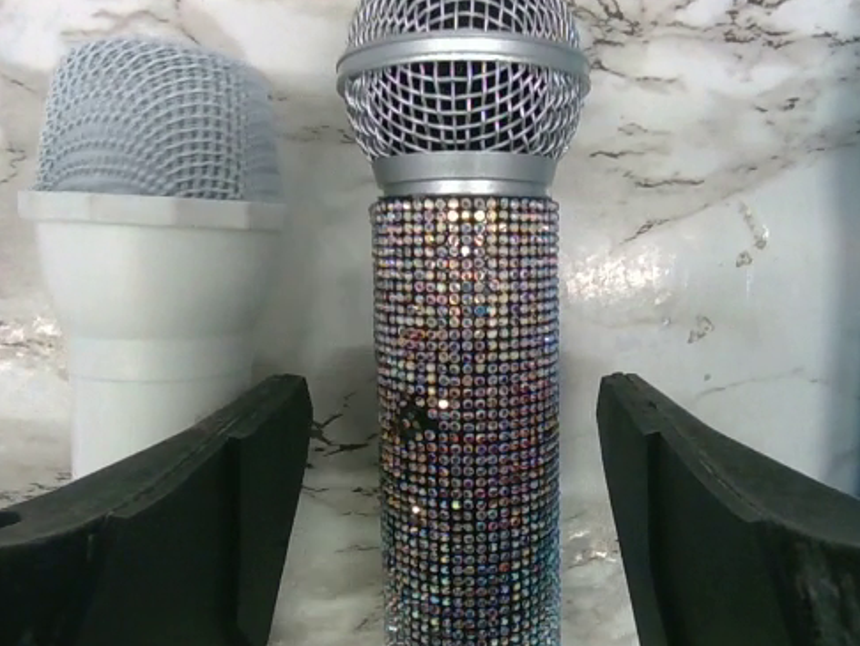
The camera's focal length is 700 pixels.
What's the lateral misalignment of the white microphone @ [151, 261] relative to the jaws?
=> I'd say 53 mm to the left.
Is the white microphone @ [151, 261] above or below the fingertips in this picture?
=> The white microphone @ [151, 261] appears above the fingertips in the picture.
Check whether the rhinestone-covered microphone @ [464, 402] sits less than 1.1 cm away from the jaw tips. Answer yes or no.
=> no
